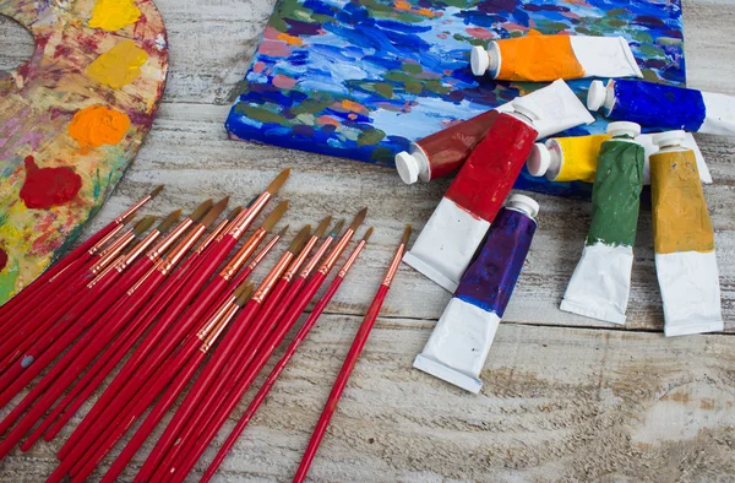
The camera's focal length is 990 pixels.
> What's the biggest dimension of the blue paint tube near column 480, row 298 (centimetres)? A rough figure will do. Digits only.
9
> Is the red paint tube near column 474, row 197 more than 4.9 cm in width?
no
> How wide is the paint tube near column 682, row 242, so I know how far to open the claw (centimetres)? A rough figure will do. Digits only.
3
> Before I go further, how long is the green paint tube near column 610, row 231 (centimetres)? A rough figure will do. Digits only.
10
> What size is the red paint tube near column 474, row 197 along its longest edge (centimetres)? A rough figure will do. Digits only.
10
